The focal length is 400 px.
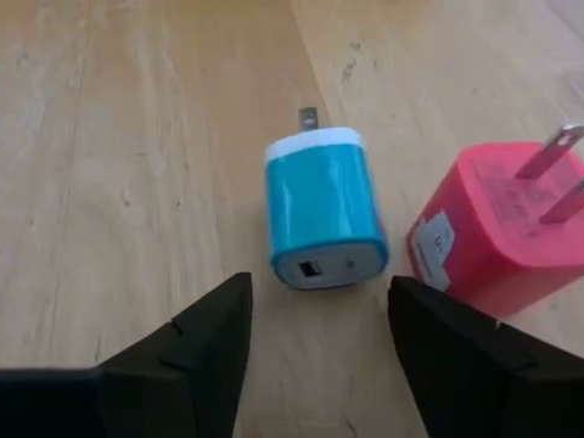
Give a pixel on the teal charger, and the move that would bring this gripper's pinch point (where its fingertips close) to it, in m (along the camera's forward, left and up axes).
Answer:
[324, 209], offset (-0.016, 0.000, 0.021)

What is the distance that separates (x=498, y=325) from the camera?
0.243 feet

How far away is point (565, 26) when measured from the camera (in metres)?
0.20

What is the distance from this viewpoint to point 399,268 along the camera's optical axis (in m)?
0.12

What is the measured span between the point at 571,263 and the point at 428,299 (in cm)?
2.8

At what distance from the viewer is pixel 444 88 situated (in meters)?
0.17

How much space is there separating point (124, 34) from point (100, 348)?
133mm

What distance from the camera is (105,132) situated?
0.14 m

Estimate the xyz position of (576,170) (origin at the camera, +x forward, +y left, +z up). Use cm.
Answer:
(8.9, -6.4, 1.1)

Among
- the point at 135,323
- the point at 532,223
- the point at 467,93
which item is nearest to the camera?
the point at 532,223

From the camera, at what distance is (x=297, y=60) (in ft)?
0.55

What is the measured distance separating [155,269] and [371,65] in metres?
0.12

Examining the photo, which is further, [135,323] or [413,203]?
[413,203]

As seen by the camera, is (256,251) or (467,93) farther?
(467,93)

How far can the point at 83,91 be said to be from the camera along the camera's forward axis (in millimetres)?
147

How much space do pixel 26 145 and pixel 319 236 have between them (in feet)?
0.36

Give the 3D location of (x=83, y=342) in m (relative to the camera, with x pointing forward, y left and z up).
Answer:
(0.100, 0.055, -0.032)

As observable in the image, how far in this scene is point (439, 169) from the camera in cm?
14.4
